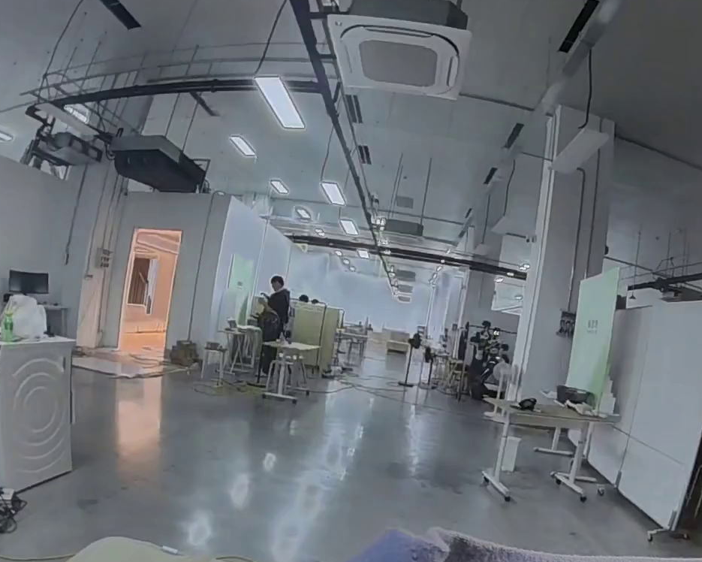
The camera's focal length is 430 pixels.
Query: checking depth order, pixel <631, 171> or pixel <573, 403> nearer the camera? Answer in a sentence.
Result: I'd say pixel <573, 403>.
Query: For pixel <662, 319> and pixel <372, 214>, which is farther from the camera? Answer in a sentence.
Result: That's pixel <372, 214>.
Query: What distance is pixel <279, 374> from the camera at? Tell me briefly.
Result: 5.82 meters, roughly.
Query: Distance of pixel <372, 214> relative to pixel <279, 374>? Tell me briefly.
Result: Looks like 3.32 meters.
